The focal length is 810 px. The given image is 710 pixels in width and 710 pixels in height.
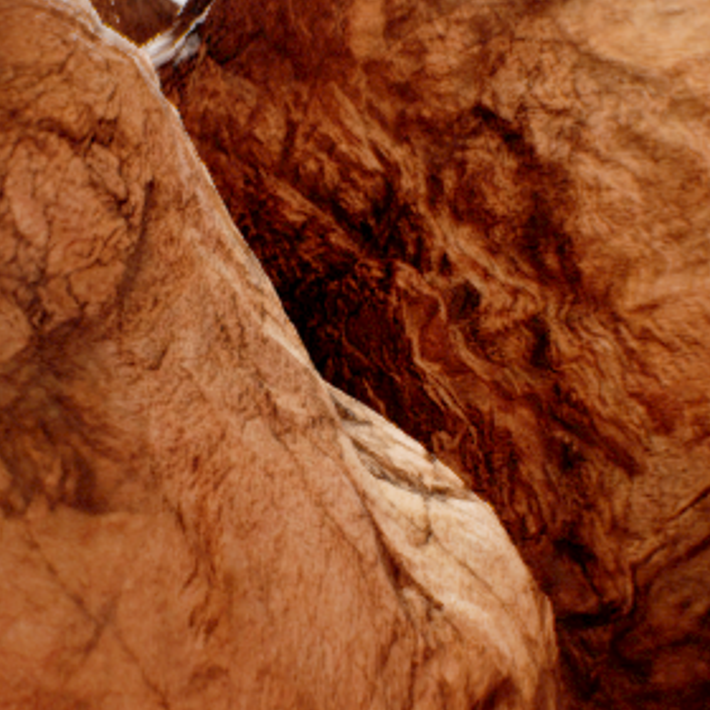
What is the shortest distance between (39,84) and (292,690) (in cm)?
425

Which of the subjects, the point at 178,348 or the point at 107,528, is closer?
the point at 107,528

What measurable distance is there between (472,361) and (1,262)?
14.1 meters

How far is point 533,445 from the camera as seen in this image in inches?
693

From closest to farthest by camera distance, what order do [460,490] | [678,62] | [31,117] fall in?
[31,117] < [460,490] < [678,62]

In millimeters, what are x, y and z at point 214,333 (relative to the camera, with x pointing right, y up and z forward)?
(-1098, 167, 6067)

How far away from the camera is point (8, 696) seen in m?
3.60

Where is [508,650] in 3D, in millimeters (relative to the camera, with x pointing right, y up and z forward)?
(1262, -2530, 7175)

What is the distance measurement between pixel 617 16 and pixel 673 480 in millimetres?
8958

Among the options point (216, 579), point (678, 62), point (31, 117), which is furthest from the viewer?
point (678, 62)

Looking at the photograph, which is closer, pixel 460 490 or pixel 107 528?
pixel 107 528

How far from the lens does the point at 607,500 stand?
660 inches

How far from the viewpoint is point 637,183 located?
52.3 feet

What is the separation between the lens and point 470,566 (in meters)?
7.61

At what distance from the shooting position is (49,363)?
189 inches

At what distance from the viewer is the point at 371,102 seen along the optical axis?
60.6 ft

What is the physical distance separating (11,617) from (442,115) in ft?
52.5

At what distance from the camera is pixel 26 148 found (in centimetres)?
505

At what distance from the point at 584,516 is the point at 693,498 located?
6.59 feet

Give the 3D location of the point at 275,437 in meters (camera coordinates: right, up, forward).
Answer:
(-0.61, -0.59, 5.84)

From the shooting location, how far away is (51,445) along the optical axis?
4470 millimetres

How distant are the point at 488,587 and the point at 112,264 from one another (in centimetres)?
451

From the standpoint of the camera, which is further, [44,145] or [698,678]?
[698,678]
